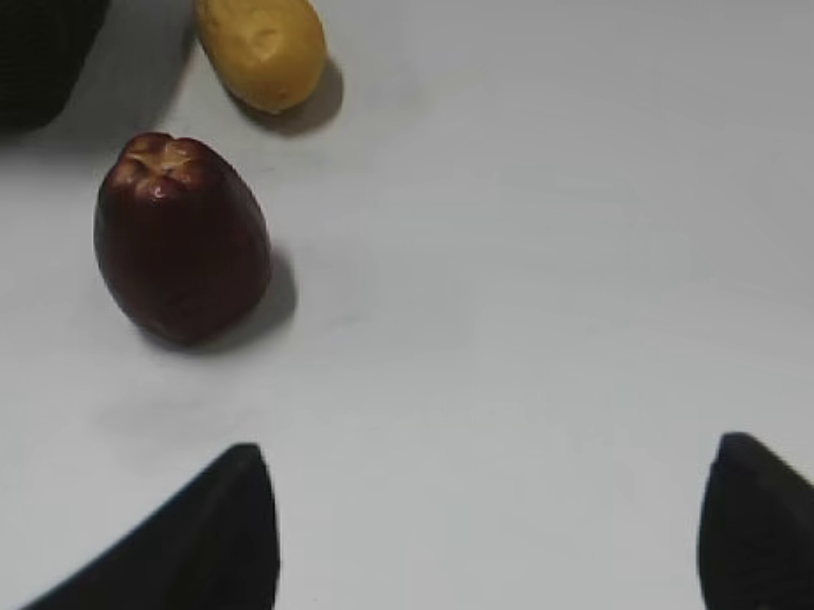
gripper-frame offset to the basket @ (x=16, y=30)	222 mm left, 31 mm up and 345 mm forward
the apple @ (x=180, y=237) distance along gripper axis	224 mm
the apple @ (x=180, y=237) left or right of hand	left
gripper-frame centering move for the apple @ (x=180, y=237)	117 mm left and 32 mm down
